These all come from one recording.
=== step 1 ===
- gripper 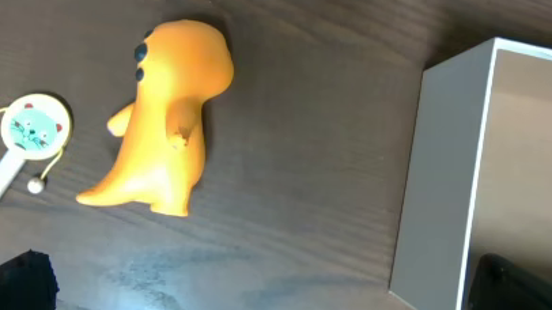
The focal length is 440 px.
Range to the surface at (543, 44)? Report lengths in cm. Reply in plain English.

It's roughly 39.4 cm from the lens.

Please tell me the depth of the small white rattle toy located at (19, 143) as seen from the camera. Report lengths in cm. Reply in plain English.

It's roughly 32.3 cm from the lens.

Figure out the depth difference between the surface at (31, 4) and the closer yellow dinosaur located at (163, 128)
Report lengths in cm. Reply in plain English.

Roughly 5.1 cm.

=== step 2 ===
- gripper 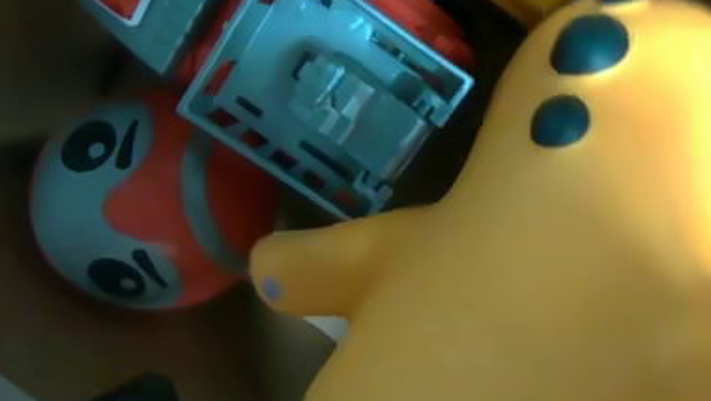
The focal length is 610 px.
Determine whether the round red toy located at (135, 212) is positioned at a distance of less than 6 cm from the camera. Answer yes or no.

No.

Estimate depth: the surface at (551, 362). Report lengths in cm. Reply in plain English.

It's about 8.1 cm away.

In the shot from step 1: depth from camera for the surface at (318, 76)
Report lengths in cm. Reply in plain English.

I'd estimate 36.5 cm.

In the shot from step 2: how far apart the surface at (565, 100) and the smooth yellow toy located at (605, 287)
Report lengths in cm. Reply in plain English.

~3.2 cm

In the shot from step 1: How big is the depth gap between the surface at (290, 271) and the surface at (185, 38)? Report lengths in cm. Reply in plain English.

It's 6.4 cm deeper.

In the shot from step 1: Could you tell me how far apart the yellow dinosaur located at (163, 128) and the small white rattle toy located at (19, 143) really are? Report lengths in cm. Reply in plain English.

Close to 12.6 cm.

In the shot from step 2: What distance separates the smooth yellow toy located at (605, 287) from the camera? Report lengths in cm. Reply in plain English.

Its depth is about 8.3 cm.

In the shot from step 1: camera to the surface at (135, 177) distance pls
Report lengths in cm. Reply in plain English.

Maybe 28.6 cm.

